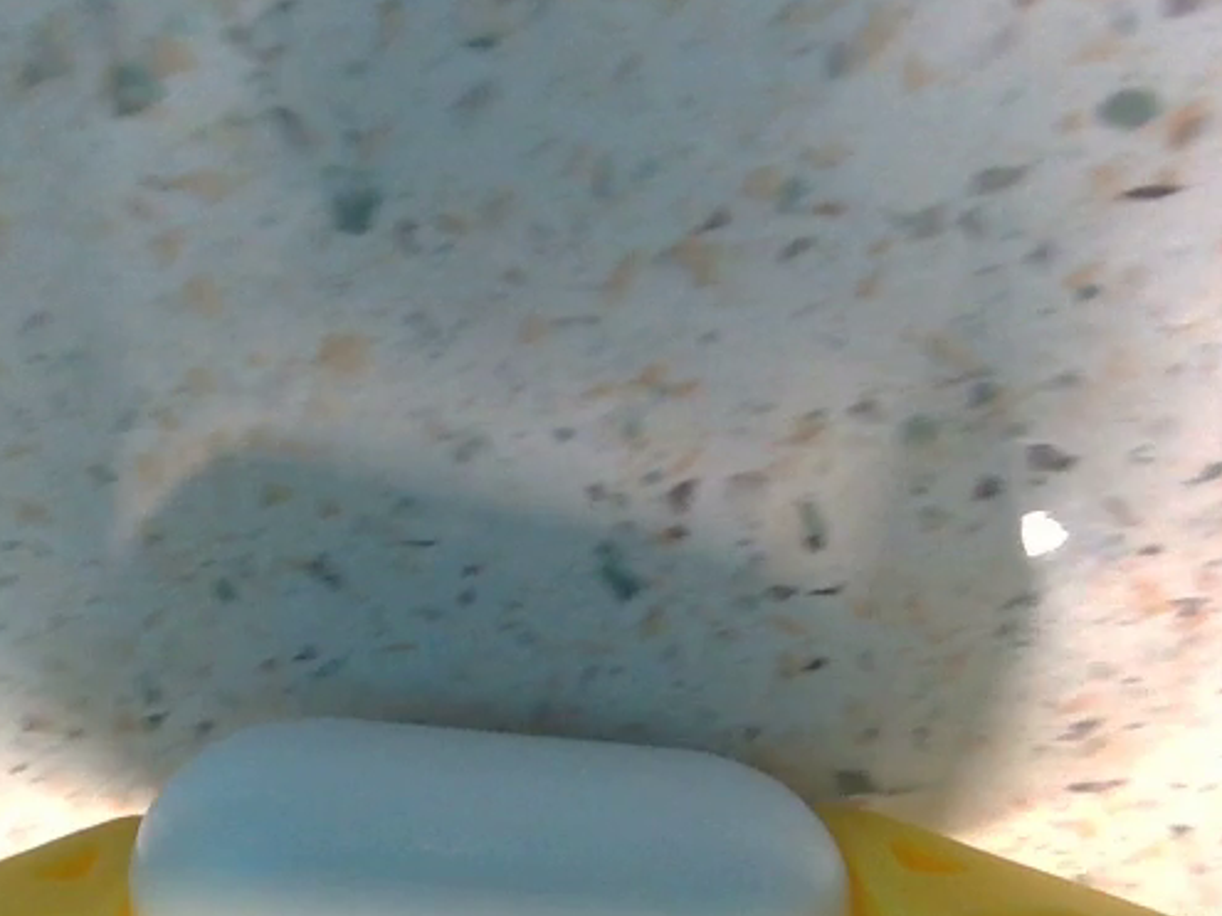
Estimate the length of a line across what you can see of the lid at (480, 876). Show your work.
Actual span ≈ 5.5 cm
Endpoints: (136, 849), (845, 905)
Span in pixels = √((845 − 136)² + (905 − 849)²) = 711 px
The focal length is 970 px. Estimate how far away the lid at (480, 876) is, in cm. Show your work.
Depth = focal length × actual span ÷ span in pixels = 970 × 5.5 ÷ 711 = 7.5 cm
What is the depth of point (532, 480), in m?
0.08
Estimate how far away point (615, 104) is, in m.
0.06
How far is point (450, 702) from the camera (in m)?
0.09
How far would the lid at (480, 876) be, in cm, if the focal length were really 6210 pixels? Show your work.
Depth = focal length × actual span ÷ span in pixels = 6210 × 5.5 ÷ 711 = 48.0 cm
